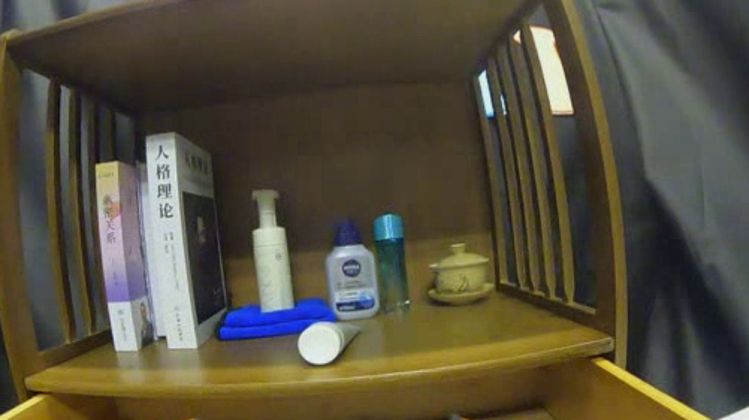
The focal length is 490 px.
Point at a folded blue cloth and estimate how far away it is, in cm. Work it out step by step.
Position in the image: (274, 320)
Edges: (222, 325), (332, 314)
Size in pixels = sqrt((332 - 222)^2 + (325 - 314)^2) = 111 px
True size ≈ 12.7 cm
Distance from the camera = focal length * true size / size in pixels = 490 * 12.7 / 111 = 56.1 cm
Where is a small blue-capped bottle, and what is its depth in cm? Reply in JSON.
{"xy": [352, 271], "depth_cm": 59.0}
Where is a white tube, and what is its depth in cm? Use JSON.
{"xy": [328, 341], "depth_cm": 39.9}
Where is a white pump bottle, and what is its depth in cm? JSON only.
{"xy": [271, 253], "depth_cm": 60.1}
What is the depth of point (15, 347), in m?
0.37
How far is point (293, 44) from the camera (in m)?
0.51
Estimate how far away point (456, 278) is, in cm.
59.8
